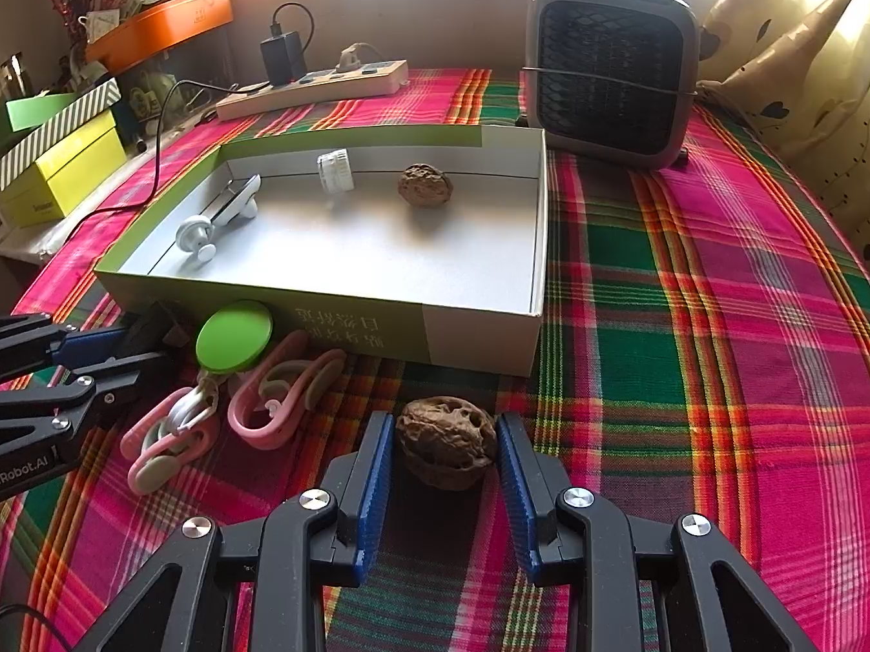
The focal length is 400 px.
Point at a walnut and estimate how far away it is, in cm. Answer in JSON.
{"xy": [449, 442], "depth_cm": 10.6}
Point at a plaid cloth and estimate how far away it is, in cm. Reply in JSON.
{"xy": [725, 366], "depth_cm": 13.7}
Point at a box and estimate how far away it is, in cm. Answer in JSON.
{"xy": [380, 276], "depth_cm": 18.4}
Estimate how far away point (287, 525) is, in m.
0.068
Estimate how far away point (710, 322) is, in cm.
15.2
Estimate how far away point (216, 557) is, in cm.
5.9
